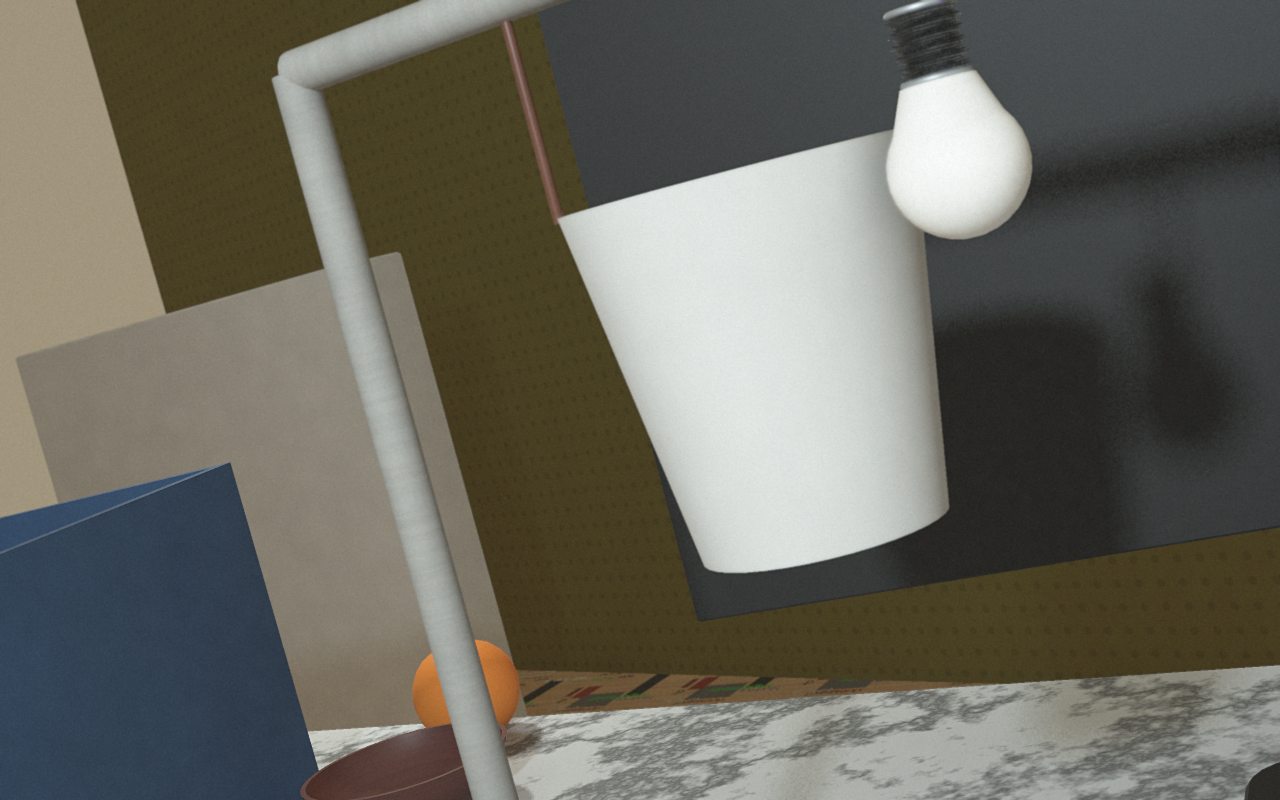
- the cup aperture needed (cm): 7.4
